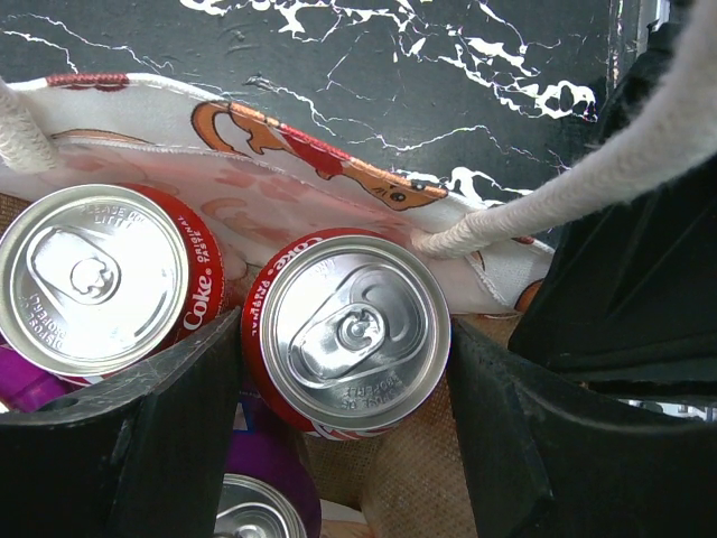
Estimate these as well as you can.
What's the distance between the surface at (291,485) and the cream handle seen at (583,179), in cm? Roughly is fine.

12

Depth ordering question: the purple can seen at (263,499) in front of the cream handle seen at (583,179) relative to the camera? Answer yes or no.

no

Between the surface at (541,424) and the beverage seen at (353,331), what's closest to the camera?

surface at (541,424)

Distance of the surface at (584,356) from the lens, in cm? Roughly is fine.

10

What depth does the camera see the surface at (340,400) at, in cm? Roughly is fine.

12

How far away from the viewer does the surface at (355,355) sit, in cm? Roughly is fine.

12

